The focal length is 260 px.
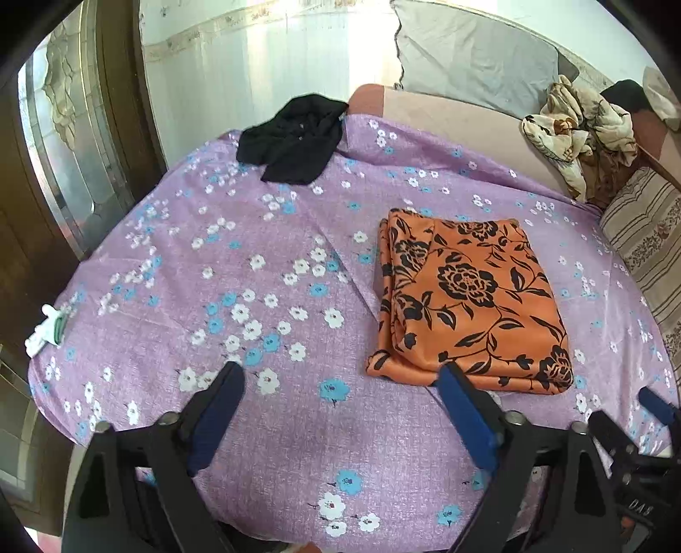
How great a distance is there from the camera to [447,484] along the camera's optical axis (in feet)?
0.53

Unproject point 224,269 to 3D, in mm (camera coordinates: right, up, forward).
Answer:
(-151, 30, 321)

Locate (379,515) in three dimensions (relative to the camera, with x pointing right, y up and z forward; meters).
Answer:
(0.030, -0.174, 0.149)

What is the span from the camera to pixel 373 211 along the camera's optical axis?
42.3cm

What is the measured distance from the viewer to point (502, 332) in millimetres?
213

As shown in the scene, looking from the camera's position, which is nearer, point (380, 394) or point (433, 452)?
point (433, 452)

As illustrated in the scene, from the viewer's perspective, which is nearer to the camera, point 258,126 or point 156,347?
point 156,347

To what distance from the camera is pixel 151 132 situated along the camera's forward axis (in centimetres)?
73.5

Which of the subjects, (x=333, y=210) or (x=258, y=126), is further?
(x=258, y=126)

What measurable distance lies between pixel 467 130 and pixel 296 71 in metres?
0.59

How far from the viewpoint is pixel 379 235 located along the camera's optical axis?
1.188 feet

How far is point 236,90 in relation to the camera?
70.8cm

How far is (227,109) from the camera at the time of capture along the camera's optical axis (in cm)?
76.6

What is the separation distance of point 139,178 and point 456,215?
1120mm

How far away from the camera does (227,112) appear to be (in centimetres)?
77.3

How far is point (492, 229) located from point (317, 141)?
421mm

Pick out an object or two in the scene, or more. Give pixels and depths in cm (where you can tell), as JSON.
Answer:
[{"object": "grey pillow", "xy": [468, 51]}, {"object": "purple flowered bedsheet", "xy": [256, 238], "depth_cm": 36.5}, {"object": "rumpled beige blanket", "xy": [579, 123]}, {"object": "striped cushion", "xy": [647, 238]}, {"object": "crumpled black garment", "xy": [294, 141], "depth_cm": 50.1}, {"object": "wooden door", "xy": [26, 264]}]

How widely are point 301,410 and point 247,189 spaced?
435 mm
